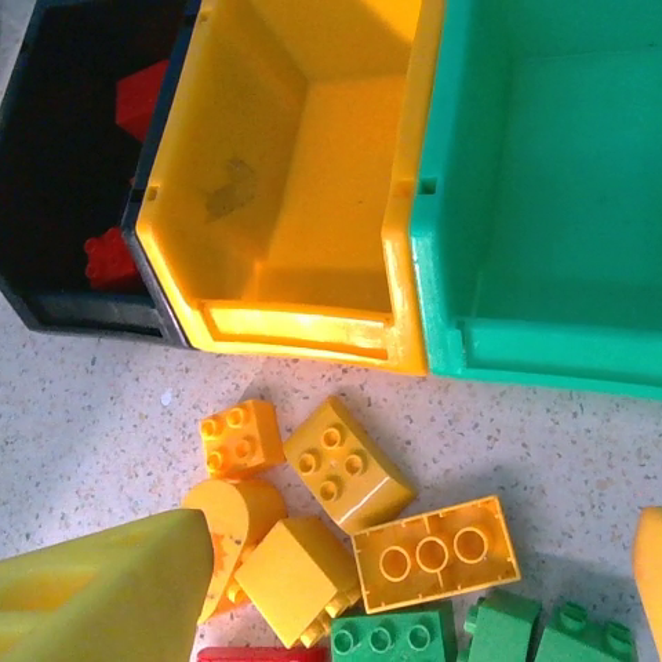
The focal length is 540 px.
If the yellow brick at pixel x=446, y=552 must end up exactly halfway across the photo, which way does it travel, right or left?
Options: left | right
left

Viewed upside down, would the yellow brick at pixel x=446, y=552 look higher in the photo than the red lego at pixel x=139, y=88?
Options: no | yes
yes

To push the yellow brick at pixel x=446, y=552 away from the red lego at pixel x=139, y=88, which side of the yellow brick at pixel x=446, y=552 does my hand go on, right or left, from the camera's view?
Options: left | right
left

